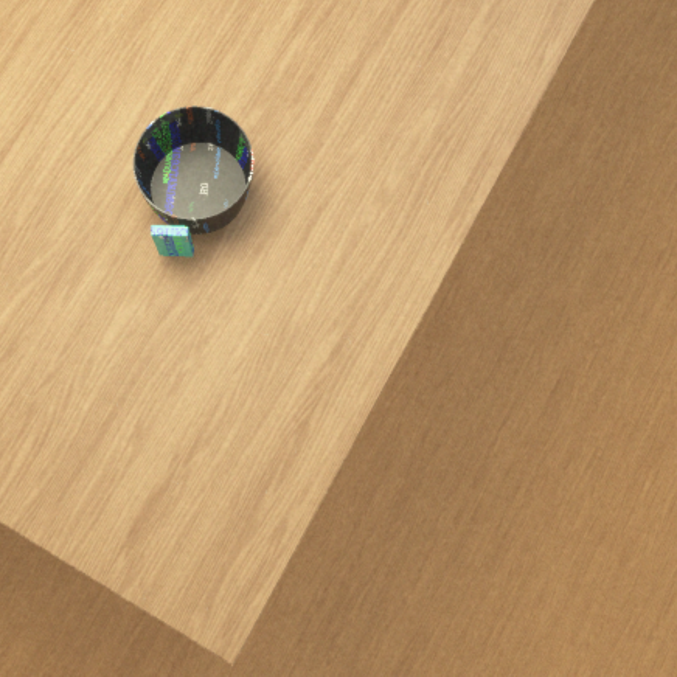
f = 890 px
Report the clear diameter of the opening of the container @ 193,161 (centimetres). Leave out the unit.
13.0
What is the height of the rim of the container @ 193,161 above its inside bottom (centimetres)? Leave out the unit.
8.0
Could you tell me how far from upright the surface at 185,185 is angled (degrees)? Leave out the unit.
90
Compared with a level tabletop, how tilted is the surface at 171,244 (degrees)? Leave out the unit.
90
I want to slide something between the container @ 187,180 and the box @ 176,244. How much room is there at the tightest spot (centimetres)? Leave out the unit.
0.8
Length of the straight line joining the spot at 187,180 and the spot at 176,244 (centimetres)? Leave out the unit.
10.4
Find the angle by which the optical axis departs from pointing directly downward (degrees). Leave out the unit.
12
